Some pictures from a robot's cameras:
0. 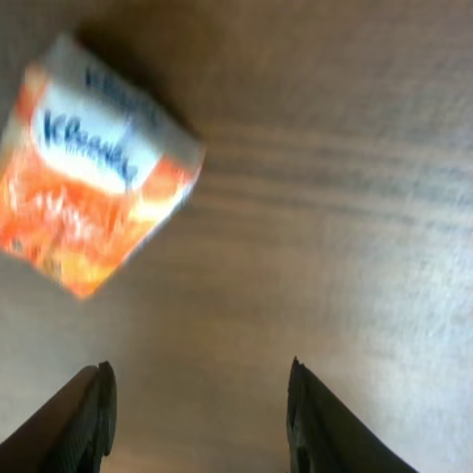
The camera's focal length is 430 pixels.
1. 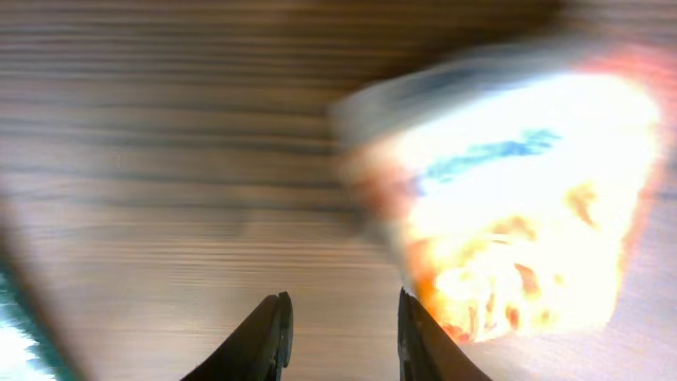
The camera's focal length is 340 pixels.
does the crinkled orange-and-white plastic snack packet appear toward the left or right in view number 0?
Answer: left
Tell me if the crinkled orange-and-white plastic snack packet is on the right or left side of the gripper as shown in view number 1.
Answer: right
